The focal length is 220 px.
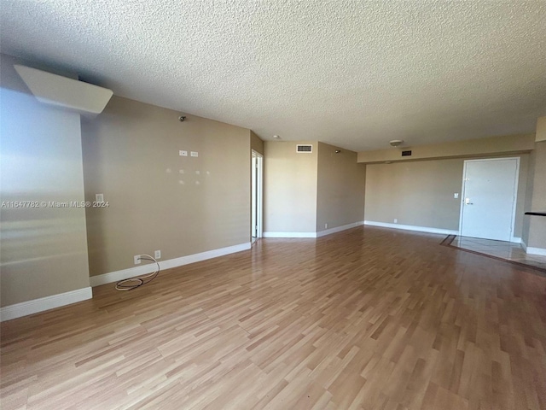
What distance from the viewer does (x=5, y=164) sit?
6.88ft

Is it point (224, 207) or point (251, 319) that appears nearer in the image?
point (251, 319)

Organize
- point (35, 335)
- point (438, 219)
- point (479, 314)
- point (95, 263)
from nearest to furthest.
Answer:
point (35, 335), point (479, 314), point (95, 263), point (438, 219)

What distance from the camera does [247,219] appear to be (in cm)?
472

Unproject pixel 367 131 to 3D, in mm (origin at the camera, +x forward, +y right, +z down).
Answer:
(4691, 2042, -1580)

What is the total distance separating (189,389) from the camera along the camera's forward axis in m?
1.42

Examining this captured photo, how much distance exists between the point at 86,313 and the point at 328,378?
2.47m

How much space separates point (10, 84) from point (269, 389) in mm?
3527

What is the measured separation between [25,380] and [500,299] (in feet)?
15.3

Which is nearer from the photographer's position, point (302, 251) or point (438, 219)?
point (302, 251)

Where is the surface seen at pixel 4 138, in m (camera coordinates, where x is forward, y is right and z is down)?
(2.08, -2.57, -0.63)

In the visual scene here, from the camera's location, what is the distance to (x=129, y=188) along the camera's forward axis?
10.2 ft

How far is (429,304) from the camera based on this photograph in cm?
253

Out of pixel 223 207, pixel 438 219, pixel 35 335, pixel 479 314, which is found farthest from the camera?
pixel 438 219

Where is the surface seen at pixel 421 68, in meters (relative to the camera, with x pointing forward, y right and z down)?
(2.20, 1.50, -1.38)

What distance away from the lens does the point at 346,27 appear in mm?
1661

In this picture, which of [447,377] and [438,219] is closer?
[447,377]

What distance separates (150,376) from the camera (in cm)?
152

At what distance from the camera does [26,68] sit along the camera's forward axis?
1.99 meters

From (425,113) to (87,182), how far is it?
16.4 ft

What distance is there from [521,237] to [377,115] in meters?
5.13

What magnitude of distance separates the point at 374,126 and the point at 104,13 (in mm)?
4234

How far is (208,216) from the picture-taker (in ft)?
13.3
